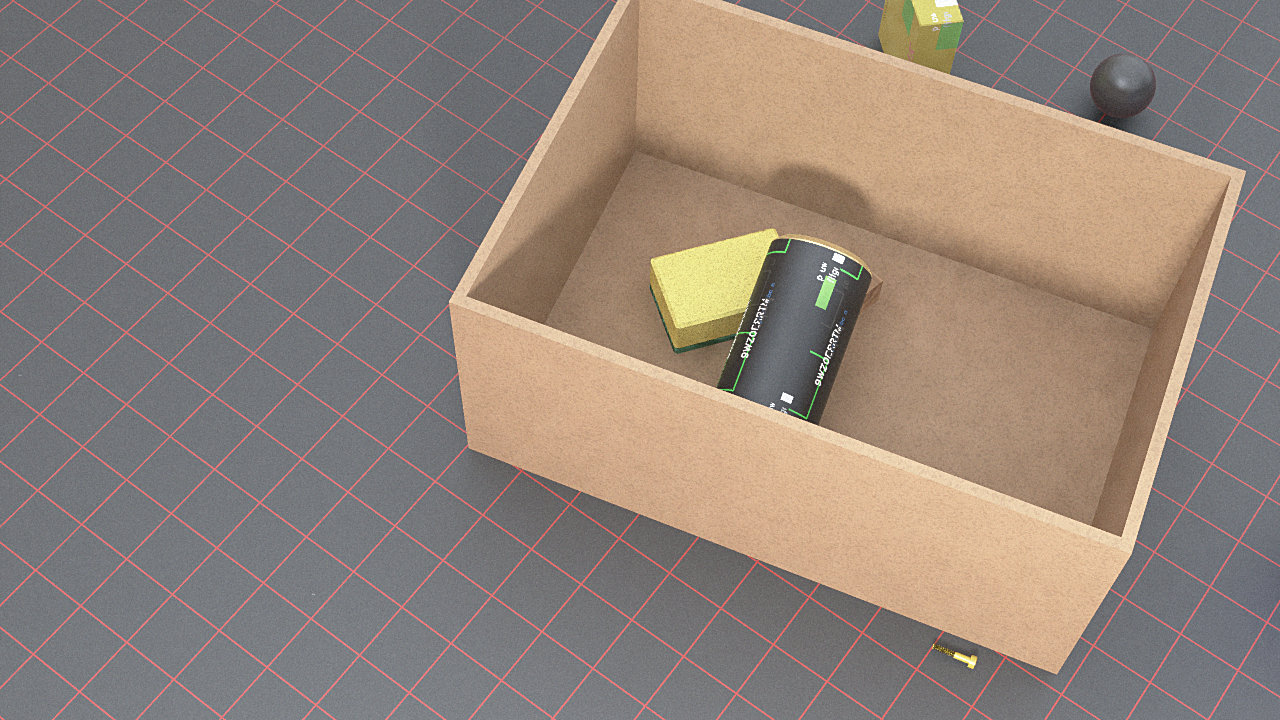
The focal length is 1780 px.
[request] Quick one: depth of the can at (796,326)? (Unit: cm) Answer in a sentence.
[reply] In camera coordinates, the can at (796,326) has a depth of 105.9 centimetres.
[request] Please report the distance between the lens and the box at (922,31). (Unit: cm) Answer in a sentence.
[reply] The range from the camera to the box at (922,31) is 118.4 centimetres.
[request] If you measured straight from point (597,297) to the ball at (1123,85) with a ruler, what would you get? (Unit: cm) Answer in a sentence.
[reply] Measured in 3D, the distance from point (597,297) to the ball at (1123,85) is 39.1 centimetres.
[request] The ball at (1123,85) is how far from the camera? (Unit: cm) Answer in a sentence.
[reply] The ball at (1123,85) has a depth from the camera of 121.9 centimetres.
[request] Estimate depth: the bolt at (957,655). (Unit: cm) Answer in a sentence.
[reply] The bolt at (957,655) lies at roughly 104.2 centimetres from the camera.
